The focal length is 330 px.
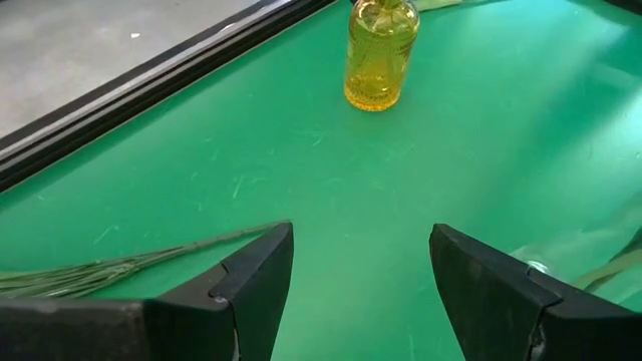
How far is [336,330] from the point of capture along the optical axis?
0.817 ft

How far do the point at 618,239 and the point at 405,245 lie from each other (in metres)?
0.194

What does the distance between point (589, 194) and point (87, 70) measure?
7.608 feet

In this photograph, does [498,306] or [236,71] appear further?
[236,71]

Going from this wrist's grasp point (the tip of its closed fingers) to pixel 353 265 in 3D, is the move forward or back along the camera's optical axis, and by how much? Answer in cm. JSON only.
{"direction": "forward", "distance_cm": 16.6}

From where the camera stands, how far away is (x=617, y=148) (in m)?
0.344

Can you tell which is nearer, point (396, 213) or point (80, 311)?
point (80, 311)

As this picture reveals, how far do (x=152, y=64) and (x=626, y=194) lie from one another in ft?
1.753

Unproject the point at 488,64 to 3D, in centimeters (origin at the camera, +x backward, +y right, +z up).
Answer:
(-41.4, 21.1, 15.3)

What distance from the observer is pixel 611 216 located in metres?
0.302

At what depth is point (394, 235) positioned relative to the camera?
29.0 cm

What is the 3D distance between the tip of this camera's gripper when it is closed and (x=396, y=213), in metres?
0.201

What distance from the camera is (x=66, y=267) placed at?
260mm

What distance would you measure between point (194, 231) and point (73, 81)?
2063 mm

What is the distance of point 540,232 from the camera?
29.3cm

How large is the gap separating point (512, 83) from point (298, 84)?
0.261m

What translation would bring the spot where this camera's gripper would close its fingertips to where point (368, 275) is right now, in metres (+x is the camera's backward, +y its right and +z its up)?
(-0.162, 0.027, -0.057)

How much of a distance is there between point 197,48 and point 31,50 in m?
2.293

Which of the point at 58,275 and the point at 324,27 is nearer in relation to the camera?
the point at 58,275

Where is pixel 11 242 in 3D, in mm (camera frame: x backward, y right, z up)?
(-280, -272, -50)

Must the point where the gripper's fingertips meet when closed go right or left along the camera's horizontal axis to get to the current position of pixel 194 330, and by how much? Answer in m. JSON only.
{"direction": "left", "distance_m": 0.031}

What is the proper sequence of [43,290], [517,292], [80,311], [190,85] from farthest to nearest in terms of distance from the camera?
[190,85], [43,290], [517,292], [80,311]

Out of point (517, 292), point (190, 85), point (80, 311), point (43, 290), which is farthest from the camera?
point (190, 85)

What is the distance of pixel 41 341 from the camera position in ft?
0.127

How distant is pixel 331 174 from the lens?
323mm

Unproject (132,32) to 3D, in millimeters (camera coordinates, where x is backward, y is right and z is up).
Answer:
(-2037, -1210, 961)

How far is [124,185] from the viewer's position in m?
0.314
